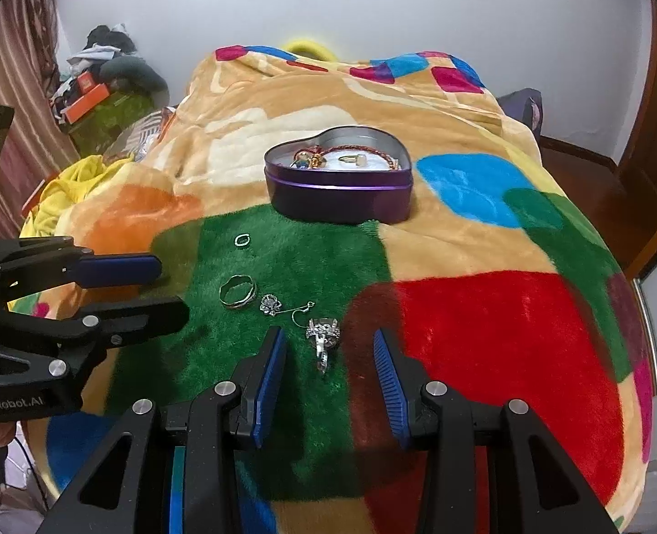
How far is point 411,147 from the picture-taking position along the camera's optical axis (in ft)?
0.762

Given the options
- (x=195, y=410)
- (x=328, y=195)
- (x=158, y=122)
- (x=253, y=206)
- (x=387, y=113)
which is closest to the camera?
(x=195, y=410)

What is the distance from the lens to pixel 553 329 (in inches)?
4.12

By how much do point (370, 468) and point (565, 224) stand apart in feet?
0.712

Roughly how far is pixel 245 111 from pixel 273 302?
0.946 ft

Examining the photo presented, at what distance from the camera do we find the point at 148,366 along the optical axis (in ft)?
0.374

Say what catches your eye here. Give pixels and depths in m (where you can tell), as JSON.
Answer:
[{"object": "stone ring", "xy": [323, 334]}, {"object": "silver band", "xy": [238, 291]}, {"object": "heart tin", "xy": [339, 192], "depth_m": 0.156}, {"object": "blanket", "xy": [495, 328], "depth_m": 0.111}]

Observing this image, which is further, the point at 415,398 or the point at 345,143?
the point at 345,143

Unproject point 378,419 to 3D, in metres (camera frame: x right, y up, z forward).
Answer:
(0.020, -0.060, 0.098)

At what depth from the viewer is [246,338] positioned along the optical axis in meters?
0.126

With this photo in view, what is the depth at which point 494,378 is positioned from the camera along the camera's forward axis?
0.323ft

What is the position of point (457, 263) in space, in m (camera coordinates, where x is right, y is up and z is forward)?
(0.067, 0.002, 0.136)

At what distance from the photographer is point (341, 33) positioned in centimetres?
100.1

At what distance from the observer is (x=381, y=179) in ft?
0.493

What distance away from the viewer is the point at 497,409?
0.067 m

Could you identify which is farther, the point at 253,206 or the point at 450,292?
the point at 253,206

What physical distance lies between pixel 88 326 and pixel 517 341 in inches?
7.08

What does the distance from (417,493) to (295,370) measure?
0.075 metres
